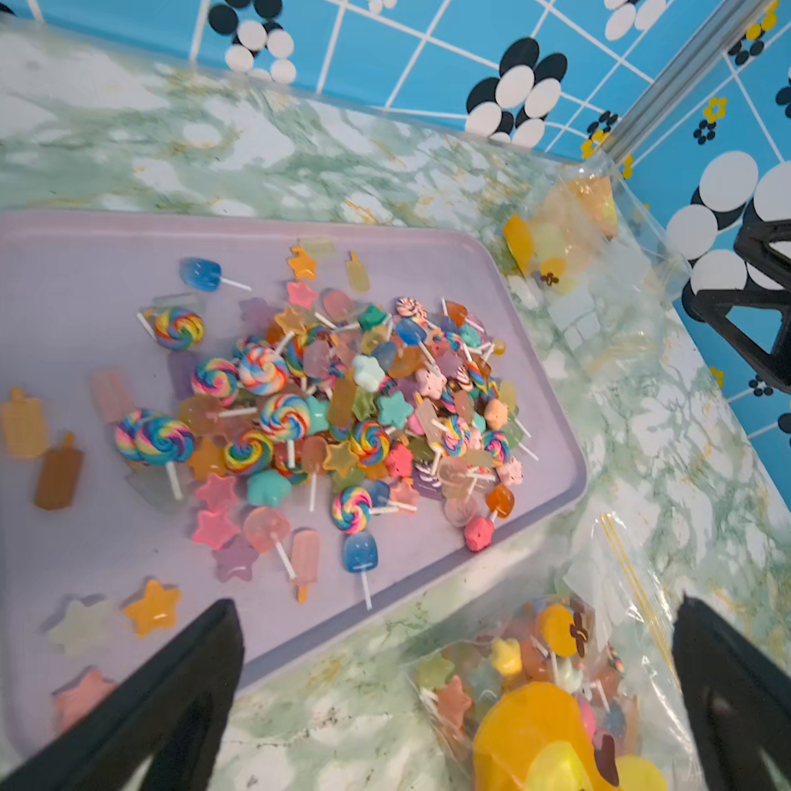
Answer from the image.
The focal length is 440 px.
- Robot, how far up or down in your own frame do you need to shift to line up with the bag at (548, 685) (millimeters)? No need to be exact. Digits only. Use signs: + is down.
= 185
- Looking at the image, how far left or right of the fingertips is the candies at (329, 424) (millimeters)? No need to be exact. Digits only. Use signs: + is right.
= -75
- Quick check: fingertips to the candies at (329, 424), along the approach axis, how far (millimeters)? No need to be exact. Digits only.
= 172
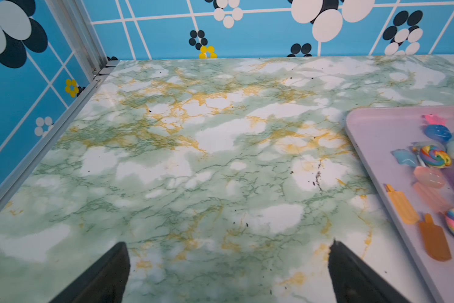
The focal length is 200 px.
- Looking at the image, how far left or right of the fingertips is the tray at (378, 129) (millimeters)? No need to be exact. Digits only. Use signs: + is right.
= 194
- Quick check: fingertips to the tray at (378, 129), along the approach axis, how far (millimeters)? No need to be exact. Digits only.
= 172
